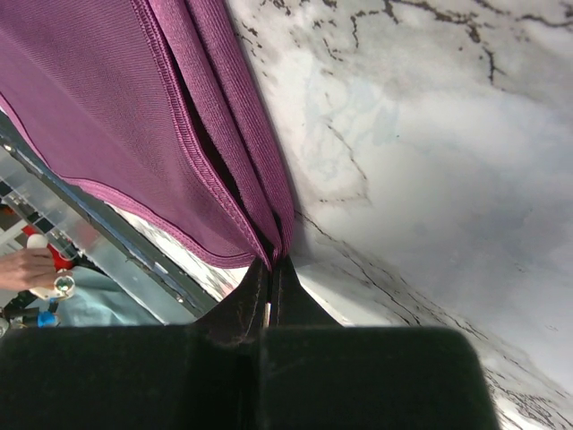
Give the depth of point (55, 54) relative to the camera. Reply in plain English.
From the lens, point (55, 54) is about 13.0 cm away.
Depth check: which is nearer the camera, point (106, 89) or point (405, 214)? Reply in plain English.
Of point (106, 89) and point (405, 214), the shallower in depth is point (405, 214).
what depth is point (278, 283) at
Reply in plain English.
Point (278, 283) is at a depth of 11.1 cm.
Distance of point (278, 283) relative to point (405, 214)? Reply in plain English.
A straight line from point (405, 214) to point (278, 283) would be 4.5 cm long.
Tell me the distance from the camera to point (177, 88). Reply in plain English.
The range from the camera to point (177, 88) is 9.4 cm.
What's the z-distance of point (228, 178) from the camera? Reply in plain English.
Point (228, 178) appears at a camera distance of 11.0 cm.
What's the z-distance of point (477, 343) from the camera? Reply in plain English.
From the viewpoint of this photo, point (477, 343) is 10.7 cm away.
